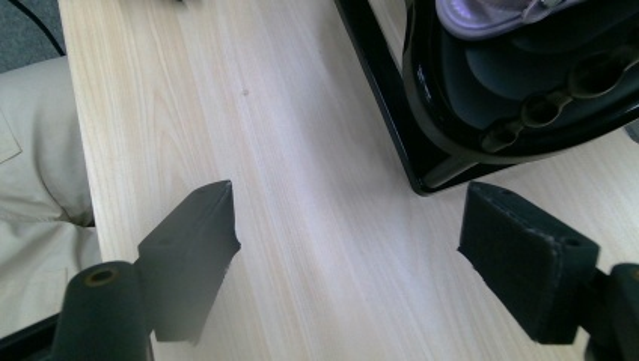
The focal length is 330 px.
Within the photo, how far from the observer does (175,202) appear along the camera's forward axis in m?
0.278

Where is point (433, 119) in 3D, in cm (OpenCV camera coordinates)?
(7.0, -3.7, 19.9)

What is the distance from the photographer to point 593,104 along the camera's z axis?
17.4 cm

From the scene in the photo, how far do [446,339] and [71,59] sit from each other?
416 mm

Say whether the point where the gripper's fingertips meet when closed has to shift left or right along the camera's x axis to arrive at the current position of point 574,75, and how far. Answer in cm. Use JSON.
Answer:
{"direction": "right", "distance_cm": 9.2}

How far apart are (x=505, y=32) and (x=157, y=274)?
0.216 m

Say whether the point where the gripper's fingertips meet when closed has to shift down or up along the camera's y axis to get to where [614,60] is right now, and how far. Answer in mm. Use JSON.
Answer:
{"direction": "up", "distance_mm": 48}

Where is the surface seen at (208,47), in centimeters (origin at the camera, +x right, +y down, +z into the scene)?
(-10.8, -13.0, 31.9)

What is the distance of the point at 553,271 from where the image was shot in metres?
0.065

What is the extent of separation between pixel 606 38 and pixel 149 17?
1.205ft

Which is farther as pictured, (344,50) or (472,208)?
(344,50)

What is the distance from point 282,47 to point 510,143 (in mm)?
230

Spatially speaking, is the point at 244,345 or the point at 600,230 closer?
the point at 244,345

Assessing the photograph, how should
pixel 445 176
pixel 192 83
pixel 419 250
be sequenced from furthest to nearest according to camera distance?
pixel 192 83 > pixel 419 250 > pixel 445 176

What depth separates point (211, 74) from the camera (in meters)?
0.311

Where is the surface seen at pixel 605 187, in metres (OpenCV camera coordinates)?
(0.263, 0.007, 0.299)

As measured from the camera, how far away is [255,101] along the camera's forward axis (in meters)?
0.305

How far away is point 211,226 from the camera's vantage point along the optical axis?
7.7cm

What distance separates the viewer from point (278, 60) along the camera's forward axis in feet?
1.043

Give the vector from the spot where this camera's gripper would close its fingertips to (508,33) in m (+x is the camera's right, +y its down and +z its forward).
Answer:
(0.107, -0.096, 0.086)

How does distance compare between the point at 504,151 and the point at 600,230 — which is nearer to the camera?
the point at 504,151

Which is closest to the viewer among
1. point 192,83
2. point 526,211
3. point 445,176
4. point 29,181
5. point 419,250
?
point 526,211

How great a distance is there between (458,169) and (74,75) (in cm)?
34.6

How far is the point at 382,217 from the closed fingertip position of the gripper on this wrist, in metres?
0.179

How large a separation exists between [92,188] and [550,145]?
336 mm

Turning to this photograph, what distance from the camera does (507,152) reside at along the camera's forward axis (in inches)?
7.34

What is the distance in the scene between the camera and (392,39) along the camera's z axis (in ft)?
1.073
